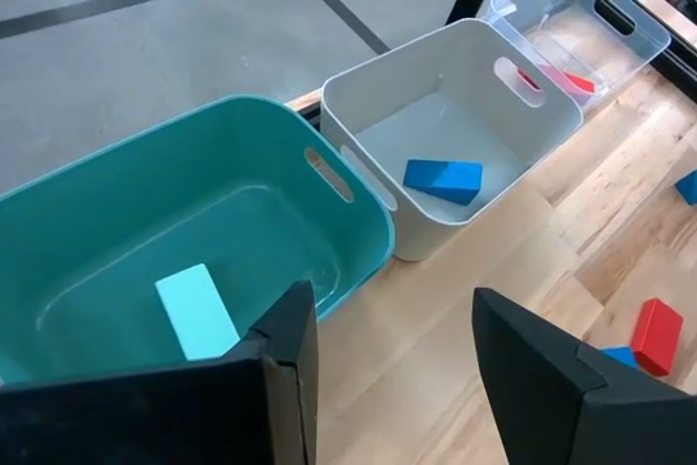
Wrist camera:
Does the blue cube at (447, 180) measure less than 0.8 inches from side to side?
no
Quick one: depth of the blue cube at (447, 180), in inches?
About 14.1 inches from the camera.
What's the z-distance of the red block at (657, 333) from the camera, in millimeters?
That's 347 millimeters.
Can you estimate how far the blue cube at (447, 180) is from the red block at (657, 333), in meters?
Roughly 0.218 meters.
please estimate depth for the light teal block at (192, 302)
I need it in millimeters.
242 millimeters from the camera.
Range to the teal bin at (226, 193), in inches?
About 12.2 inches.
